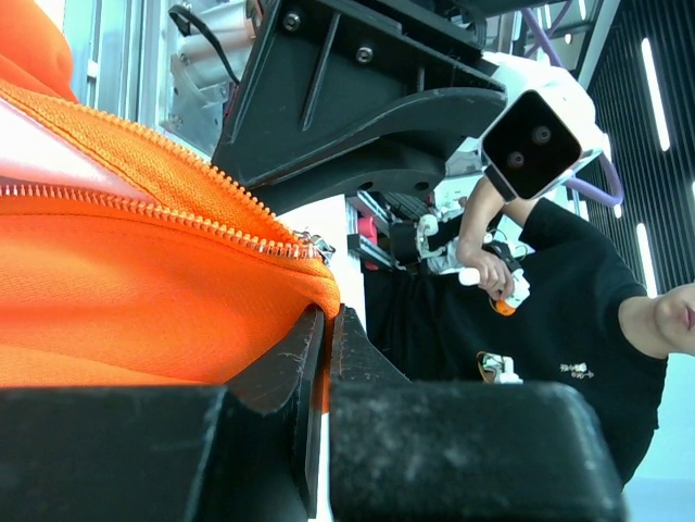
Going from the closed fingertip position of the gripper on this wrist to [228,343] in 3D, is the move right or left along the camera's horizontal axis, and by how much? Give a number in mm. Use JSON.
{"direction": "left", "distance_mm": 37}

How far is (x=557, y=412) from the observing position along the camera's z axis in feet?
0.108

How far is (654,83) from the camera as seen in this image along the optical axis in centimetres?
378.0

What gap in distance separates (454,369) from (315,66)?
906 mm

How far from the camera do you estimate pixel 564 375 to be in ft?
2.992

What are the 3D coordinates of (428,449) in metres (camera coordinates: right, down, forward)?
(0.006, 0.014, 0.031)

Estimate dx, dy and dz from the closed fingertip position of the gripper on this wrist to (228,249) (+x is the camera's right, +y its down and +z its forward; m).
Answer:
(-0.033, -0.022, -0.010)

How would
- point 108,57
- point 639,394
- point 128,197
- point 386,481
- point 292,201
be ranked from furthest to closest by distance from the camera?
1. point 639,394
2. point 108,57
3. point 292,201
4. point 128,197
5. point 386,481

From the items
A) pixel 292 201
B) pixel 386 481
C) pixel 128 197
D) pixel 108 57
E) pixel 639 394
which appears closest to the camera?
pixel 386 481

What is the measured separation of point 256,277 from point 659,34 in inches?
197.67

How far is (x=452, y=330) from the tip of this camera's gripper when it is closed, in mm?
880

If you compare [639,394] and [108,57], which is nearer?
[108,57]

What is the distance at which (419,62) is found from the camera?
16.7cm

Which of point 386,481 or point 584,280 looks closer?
point 386,481

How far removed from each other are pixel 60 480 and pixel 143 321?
131 mm

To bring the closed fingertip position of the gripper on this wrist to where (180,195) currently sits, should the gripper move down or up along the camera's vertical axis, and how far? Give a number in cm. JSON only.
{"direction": "up", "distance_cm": 4.0}

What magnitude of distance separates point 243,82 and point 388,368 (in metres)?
0.111

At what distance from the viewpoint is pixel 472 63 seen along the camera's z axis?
0.594 ft

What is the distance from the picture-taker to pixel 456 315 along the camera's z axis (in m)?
0.995

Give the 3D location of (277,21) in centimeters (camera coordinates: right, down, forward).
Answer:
(-2.8, -9.0, 15.8)

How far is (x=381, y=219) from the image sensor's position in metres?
1.033

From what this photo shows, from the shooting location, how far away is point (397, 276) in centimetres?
109.6

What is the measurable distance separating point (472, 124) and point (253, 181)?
100 mm

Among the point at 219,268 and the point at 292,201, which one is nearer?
the point at 219,268

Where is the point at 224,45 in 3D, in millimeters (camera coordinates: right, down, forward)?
(-117, -198, 387)

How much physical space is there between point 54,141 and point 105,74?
10.31 inches

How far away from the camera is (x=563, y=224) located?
3.194 feet
